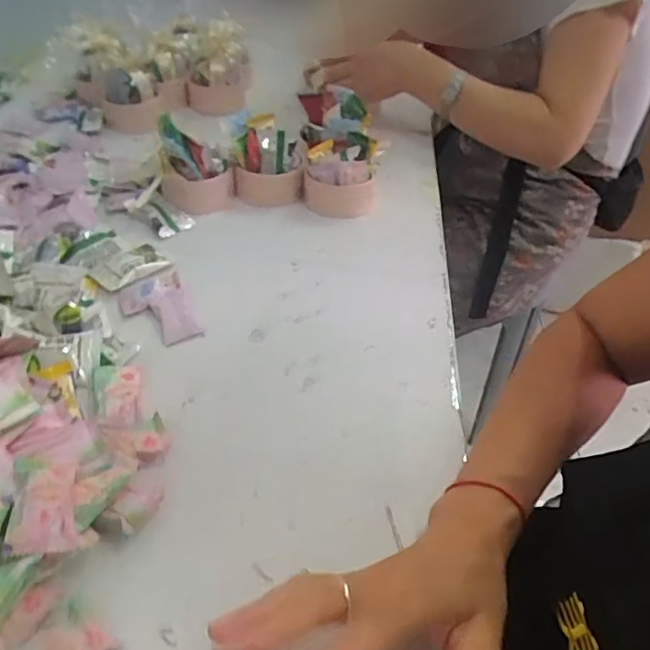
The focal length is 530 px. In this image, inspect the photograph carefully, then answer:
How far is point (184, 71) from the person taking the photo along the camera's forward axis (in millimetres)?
847

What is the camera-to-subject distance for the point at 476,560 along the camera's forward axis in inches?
11.03

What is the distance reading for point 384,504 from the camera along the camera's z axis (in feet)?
1.210

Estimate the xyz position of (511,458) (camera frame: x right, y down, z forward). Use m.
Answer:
(0.116, 0.083, 0.333)

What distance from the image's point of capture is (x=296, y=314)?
19.66 inches

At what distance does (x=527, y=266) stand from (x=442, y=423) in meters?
0.578

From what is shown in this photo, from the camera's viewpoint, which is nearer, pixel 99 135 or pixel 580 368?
pixel 580 368

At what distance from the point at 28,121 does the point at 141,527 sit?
0.688 meters

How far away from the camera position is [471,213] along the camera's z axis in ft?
2.941

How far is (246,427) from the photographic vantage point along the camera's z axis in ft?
1.350

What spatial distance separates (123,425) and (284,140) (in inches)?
14.45

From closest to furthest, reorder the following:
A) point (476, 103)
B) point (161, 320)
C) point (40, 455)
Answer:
1. point (40, 455)
2. point (161, 320)
3. point (476, 103)

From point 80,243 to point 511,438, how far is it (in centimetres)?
43.2

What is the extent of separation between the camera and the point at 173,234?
58.3cm

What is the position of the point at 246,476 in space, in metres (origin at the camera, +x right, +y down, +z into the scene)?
(-0.055, 0.107, 0.377)

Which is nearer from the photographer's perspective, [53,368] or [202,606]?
[202,606]

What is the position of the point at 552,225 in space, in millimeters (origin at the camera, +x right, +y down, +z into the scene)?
(370, -162, 869)

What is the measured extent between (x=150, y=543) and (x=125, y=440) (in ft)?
0.253

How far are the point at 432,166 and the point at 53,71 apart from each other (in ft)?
2.162

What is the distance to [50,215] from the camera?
570 mm

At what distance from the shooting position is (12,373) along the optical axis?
0.377 m

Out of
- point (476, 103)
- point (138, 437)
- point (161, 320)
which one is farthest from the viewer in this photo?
point (476, 103)
